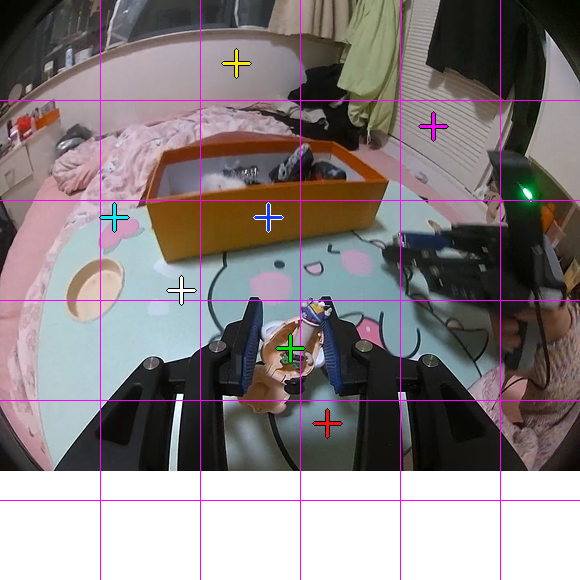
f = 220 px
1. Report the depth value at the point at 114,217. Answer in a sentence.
That's 22.3 cm.
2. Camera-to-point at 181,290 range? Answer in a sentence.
The depth is 17.1 cm.
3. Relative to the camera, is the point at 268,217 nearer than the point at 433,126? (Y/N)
Y
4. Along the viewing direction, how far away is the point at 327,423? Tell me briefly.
Roughly 11.0 cm.
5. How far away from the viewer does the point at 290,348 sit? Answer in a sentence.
I'd estimate 9.2 cm.
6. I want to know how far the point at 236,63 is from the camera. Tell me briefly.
Around 92.4 cm.
